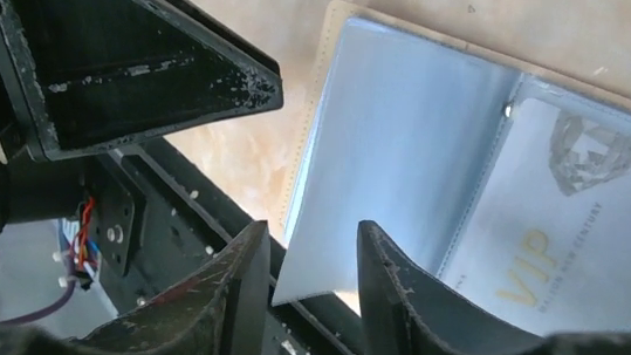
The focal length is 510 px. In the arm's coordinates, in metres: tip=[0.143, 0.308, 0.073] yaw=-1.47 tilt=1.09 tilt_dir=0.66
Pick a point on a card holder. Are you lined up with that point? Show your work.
Card holder: at (392, 122)
Spot straight below the gripper: (422, 214)
Gap right in the image: about -0.009 m
Gap up in the image: about 0.034 m
Image right, in the arm's axes = (cos(yaw), sin(yaw)) = (cos(-1.47), sin(-1.47)) = (0.101, -0.995)
Image up, in the arm's axes = (-sin(yaw), cos(yaw)) = (0.995, 0.101)
Move = gap right * image right + gap up * image up = -0.009 * (0.101, -0.995) + 0.034 * (0.995, 0.101) = (0.033, 0.012) m
Goal = tip + move = (0.143, 0.308) + (0.033, 0.012) = (0.176, 0.320) m
Length of the move = sqrt(0.033^2 + 0.012^2) = 0.035 m
Lined up (within 0.02 m)? 0.035 >= 0.02, so no
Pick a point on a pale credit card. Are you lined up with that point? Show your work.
Pale credit card: at (580, 216)
Spot straight below the gripper: (422, 214)
Gap right in the image: about 0.054 m
Gap up in the image: about 0.004 m
Image right, in the arm's axes = (cos(yaw), sin(yaw)) = (cos(-1.47), sin(-1.47)) = (0.101, -0.995)
Image up, in the arm's axes = (-sin(yaw), cos(yaw)) = (0.995, 0.101)
Move = gap right * image right + gap up * image up = 0.054 * (0.101, -0.995) + 0.004 * (0.995, 0.101) = (0.009, -0.053) m
Goal = tip + move = (0.143, 0.308) + (0.009, -0.053) = (0.152, 0.255) m
Length of the move = sqrt(0.009^2 + (-0.053)^2) = 0.054 m
Lined up (within 0.02 m)? 0.054 >= 0.02, so no
